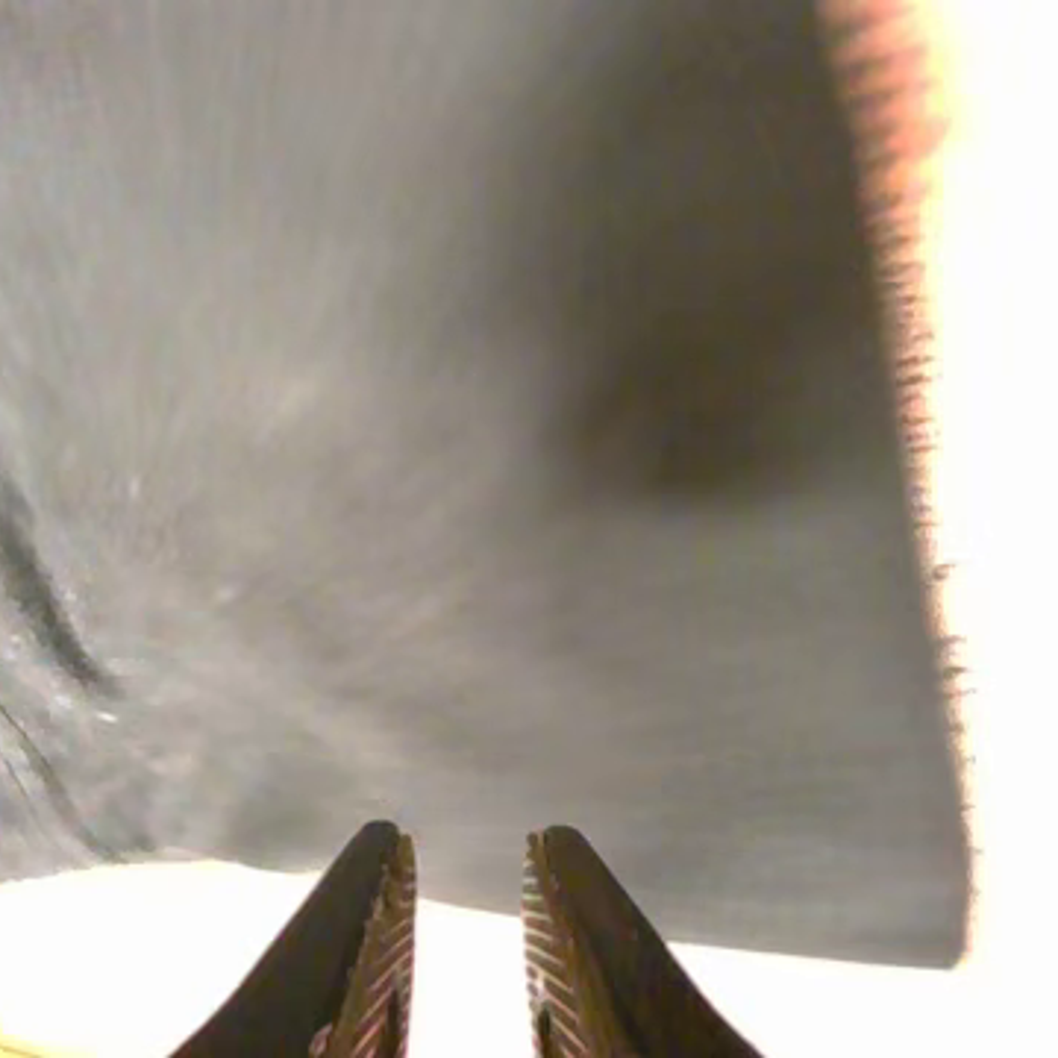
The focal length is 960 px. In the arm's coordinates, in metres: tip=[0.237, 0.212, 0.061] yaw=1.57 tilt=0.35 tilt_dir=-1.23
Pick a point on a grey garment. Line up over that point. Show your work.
Grey garment: at (216, 424)
Spot straight below the gripper: (612, 528)
Error right in the image ≈ -0.072 m
Error up in the image ≈ 0.006 m
Image right, in the arm's axes = (cos(yaw), sin(yaw)) = (cos(1.57), sin(1.57)) = (0.001, 1.000)
Image up, in the arm's axes = (-sin(yaw), cos(yaw)) = (-1.000, 0.001)
Move = error right × image right + error up × image up = -0.072 × (0.001, 1.000) + 0.006 × (-1.000, 0.001) = (-0.006, -0.072) m
Target = tip + move = (0.237, 0.212) + (-0.006, -0.072) = (0.231, 0.140) m
Length of the move = √((-0.006)² + (-0.072)²) = 0.072 m
Already lined up (within 0.02 m)? 0.072 ≥ 0.02, so no
